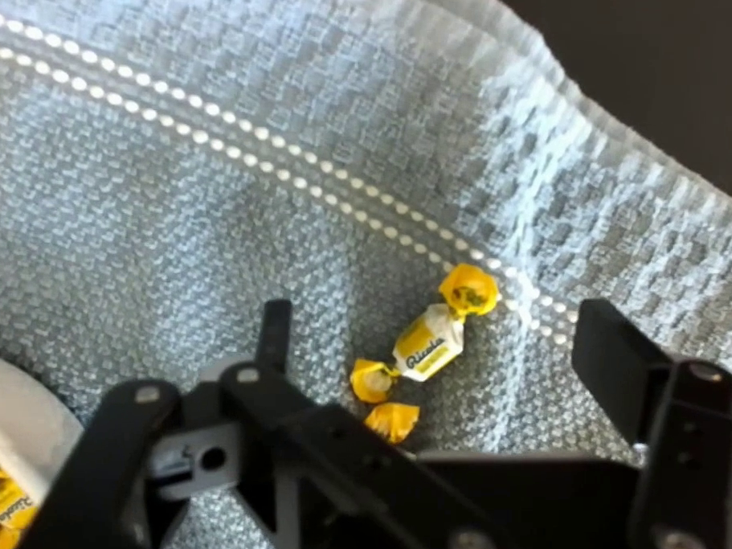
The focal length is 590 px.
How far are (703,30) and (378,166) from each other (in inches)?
4.41

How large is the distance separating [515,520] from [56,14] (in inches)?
6.91

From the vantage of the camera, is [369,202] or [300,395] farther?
[369,202]

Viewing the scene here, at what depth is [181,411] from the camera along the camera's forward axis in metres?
0.110

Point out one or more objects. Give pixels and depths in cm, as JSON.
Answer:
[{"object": "Ricola candy", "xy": [429, 345], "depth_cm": 18.2}]

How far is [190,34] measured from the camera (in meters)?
0.171

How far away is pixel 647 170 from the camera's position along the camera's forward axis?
0.637ft

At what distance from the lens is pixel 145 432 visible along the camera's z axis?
0.097m

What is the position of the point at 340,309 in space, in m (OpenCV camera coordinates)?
(-0.008, 0.011, 0.186)

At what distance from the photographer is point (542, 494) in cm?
9.0

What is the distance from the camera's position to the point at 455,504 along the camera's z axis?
76mm

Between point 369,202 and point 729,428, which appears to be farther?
point 369,202

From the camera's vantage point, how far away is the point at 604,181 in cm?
19.4

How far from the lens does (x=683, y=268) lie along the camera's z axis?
0.200 metres

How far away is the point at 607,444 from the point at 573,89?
0.388ft

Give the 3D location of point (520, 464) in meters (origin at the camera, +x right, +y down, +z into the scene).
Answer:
(0.025, 0.031, 0.097)

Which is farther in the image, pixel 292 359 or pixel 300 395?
pixel 292 359

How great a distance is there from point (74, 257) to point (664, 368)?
0.162 m
